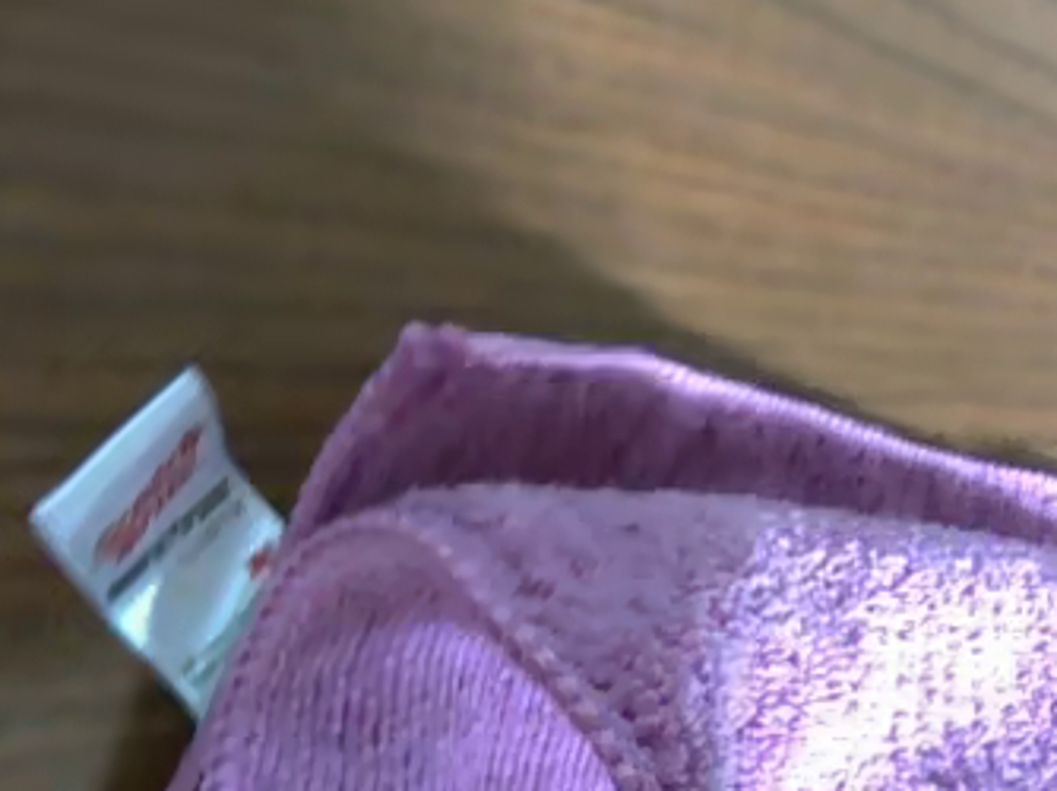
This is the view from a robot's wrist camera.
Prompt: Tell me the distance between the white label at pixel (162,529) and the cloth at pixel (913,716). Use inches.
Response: It comes to 4.5 inches.

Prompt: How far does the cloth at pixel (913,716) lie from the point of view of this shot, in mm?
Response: The depth is 168 millimetres.

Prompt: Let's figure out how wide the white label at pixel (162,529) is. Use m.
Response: About 0.021 metres, judging by the image.

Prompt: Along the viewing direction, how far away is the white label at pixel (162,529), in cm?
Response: Close to 11.6 centimetres.

